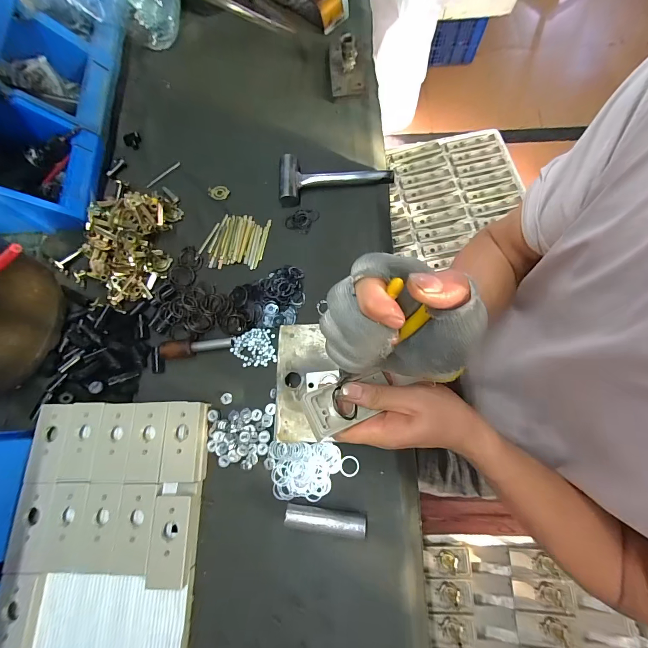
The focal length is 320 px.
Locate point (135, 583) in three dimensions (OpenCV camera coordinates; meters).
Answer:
(-0.221, 0.306, 0.394)

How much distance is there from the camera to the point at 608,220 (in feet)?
0.76

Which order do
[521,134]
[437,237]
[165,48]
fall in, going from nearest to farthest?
[165,48] → [437,237] → [521,134]

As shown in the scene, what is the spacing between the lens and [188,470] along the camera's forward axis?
15.85 inches

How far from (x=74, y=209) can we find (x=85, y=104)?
223 mm

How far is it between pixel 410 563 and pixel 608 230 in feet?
1.28

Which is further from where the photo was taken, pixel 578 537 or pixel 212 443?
pixel 212 443

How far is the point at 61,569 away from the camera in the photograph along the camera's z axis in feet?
1.27

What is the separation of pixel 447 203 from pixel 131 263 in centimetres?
83.3

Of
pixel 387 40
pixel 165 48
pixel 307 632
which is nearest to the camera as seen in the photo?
pixel 307 632

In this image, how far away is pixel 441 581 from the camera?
1.741ft

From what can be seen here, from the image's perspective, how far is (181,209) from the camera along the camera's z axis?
0.53 metres

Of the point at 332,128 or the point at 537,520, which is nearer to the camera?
the point at 537,520

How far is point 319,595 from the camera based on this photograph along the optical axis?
37.8cm

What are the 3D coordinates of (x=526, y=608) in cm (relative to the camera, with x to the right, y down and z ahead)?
(33.6, 47.1, 52.8)

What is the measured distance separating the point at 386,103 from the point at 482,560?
152.8 cm

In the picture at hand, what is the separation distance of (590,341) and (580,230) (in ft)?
0.30

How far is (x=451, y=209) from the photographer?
929 mm

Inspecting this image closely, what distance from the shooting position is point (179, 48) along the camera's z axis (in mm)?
633

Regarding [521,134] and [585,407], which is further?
[521,134]

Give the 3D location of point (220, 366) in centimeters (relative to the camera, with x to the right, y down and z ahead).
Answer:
(-14.3, 5.9, 45.4)

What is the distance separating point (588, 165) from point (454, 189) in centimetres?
76.5

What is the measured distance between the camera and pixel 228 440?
0.42 m
